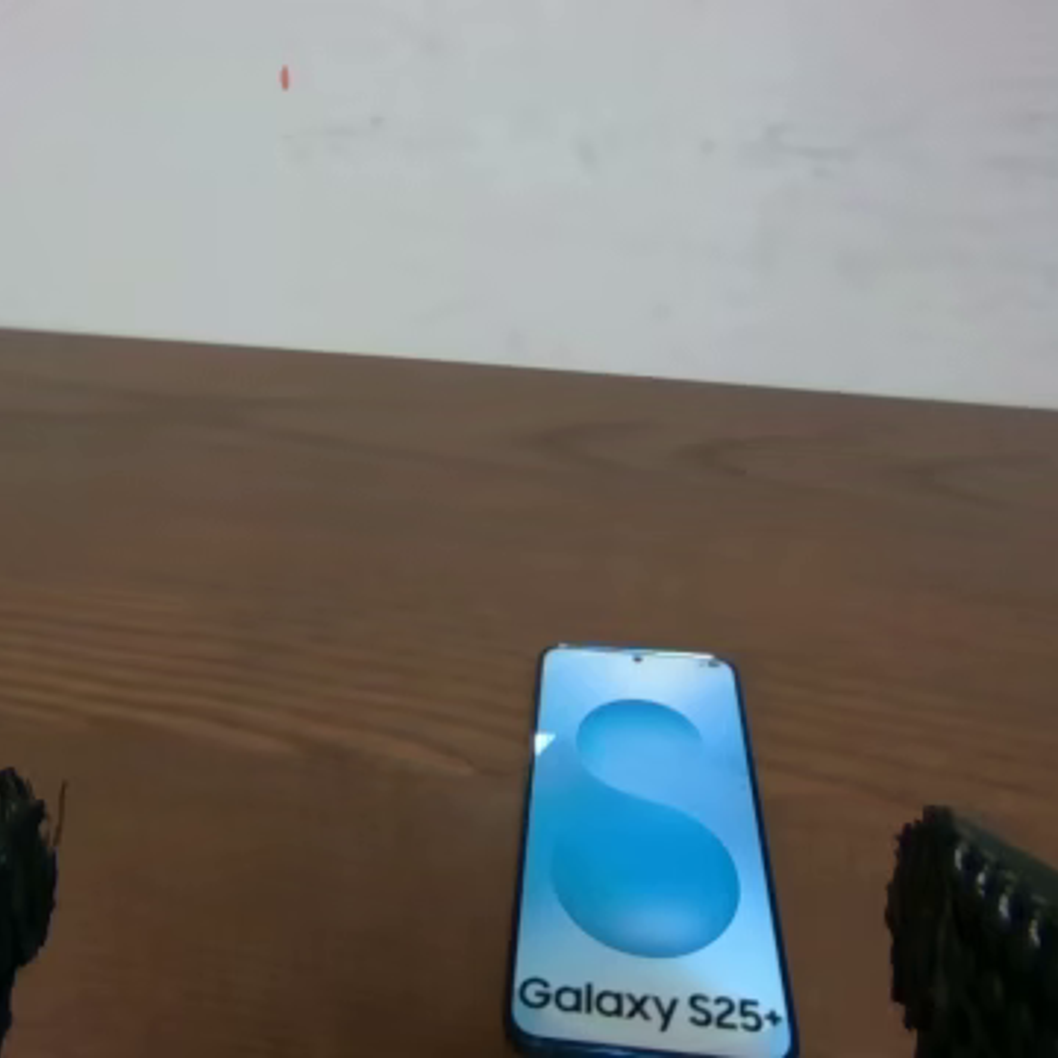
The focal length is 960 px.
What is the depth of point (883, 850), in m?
0.304
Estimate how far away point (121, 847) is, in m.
0.299
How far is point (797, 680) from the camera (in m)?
0.372
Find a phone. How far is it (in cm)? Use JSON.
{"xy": [650, 974], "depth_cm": 25.8}
